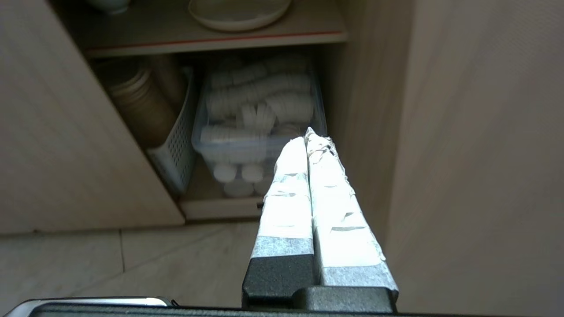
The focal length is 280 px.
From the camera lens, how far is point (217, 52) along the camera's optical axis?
0.85m

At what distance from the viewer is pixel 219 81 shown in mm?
766

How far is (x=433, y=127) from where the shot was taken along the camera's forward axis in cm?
26.5

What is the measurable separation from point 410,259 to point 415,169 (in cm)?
12.3

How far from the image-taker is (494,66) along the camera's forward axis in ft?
0.62

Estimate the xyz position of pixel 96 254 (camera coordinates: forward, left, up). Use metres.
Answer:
(0.777, 0.515, -0.259)

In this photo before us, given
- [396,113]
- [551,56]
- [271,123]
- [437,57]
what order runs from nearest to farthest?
[551,56]
[437,57]
[396,113]
[271,123]

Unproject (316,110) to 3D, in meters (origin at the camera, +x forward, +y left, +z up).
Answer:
(0.688, -0.078, 0.121)

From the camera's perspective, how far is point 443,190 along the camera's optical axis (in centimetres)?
26.7

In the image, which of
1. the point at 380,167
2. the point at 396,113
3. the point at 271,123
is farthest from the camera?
the point at 271,123

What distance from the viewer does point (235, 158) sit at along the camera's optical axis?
64.3cm

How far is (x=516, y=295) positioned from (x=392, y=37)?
0.858ft

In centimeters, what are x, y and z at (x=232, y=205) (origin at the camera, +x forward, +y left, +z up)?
(74.5, 13.3, -11.9)

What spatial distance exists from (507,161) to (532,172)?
0.71 inches

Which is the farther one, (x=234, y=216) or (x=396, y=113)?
(x=234, y=216)

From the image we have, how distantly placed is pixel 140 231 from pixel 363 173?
667 millimetres

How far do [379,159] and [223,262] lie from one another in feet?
1.73

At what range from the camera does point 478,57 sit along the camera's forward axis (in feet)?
0.67

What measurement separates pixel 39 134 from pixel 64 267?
46.0 centimetres

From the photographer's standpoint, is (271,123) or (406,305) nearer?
(406,305)

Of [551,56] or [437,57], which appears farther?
[437,57]

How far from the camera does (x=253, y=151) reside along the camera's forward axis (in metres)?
0.61

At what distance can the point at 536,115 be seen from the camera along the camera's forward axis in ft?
0.55
